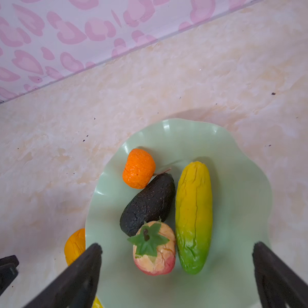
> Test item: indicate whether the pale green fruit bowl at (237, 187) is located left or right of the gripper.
Right
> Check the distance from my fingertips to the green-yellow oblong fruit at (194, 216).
10.5 cm
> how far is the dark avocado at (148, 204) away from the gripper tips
12.9 cm
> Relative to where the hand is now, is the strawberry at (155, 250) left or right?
Left
